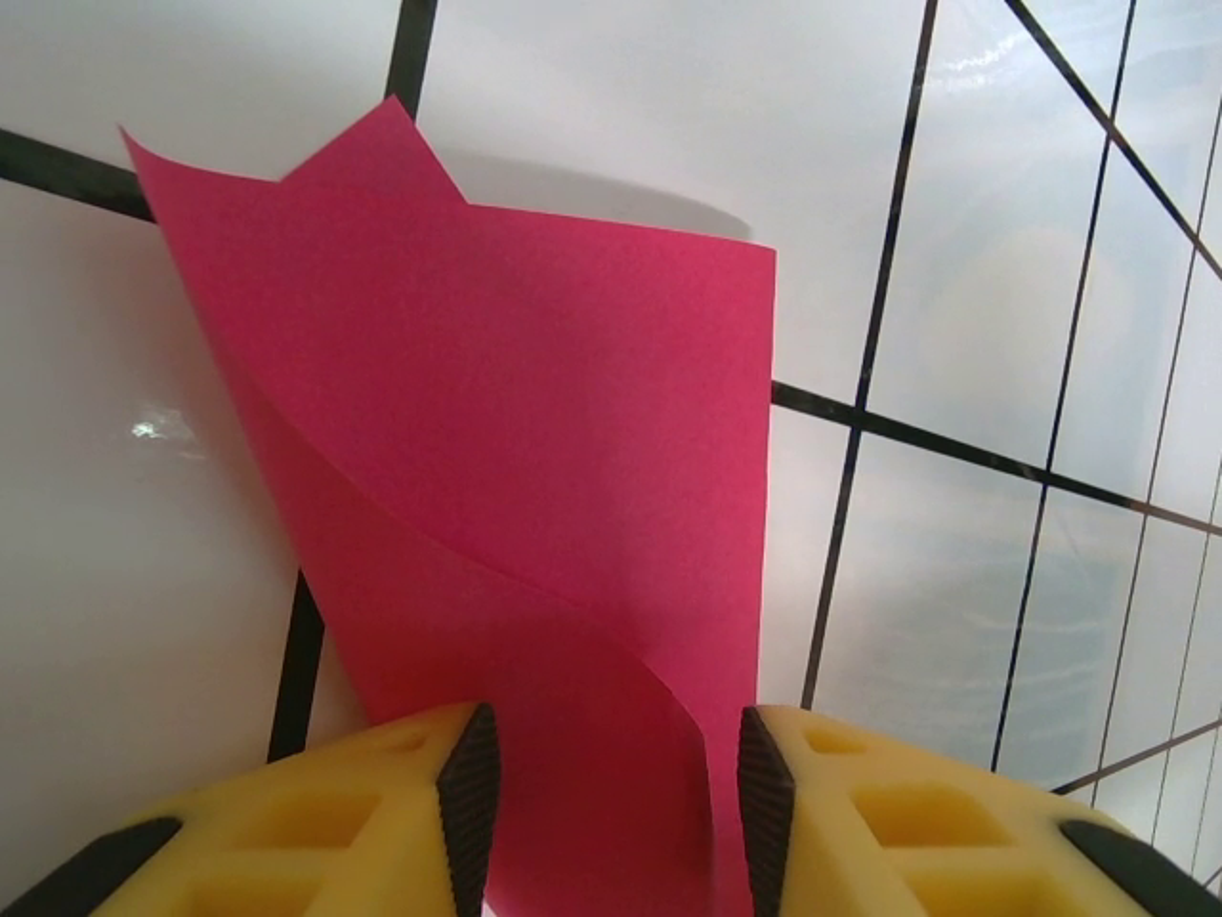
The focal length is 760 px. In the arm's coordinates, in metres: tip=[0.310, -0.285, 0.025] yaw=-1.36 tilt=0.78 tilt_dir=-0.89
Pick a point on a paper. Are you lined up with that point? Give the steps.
Paper: pixel (503, 409)
Where the gripper would land if lowered straight down: (568, 710)
Gap right in the image ≈ -0.009 m
Gap up in the image ≈ 0.041 m
Image right, in the arm's axes = (cos(yaw), sin(yaw)) = (cos(-1.36), sin(-1.36)) = (0.209, -0.978)
Image up, in the arm's axes = (-sin(yaw), cos(yaw)) = (0.978, 0.209)
Move = gap right * image right + gap up * image up = -0.009 * (0.209, -0.978) + 0.041 * (0.978, 0.209) = (0.038, 0.017) m
Goal = tip + move = (0.310, -0.285) + (0.038, 0.017) = (0.348, -0.268) m
Distance to move = sqrt(0.038^2 + 0.017^2) = 0.042 m
Lined up (within 0.02 m)? 0.042 >= 0.02, so no
